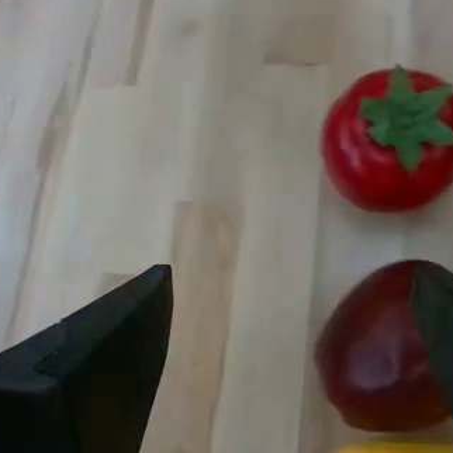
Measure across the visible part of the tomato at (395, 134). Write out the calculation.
Real span ≈ 6.3 cm
Endpoints: (395, 69), (395, 210)
Span in pixels = 210 - 69 = 141 px
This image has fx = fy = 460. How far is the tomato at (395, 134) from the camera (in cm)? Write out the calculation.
Distance = focal length * real span / span in pixels = 460 * 6.3 / 141 = 20.6 cm
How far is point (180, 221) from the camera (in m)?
0.278
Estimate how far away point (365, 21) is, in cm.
28.5
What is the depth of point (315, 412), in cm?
23.1
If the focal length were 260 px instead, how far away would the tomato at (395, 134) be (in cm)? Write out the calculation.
Distance = focal length * real span / span in pixels = 260 * 6.3 / 141 = 11.6 cm
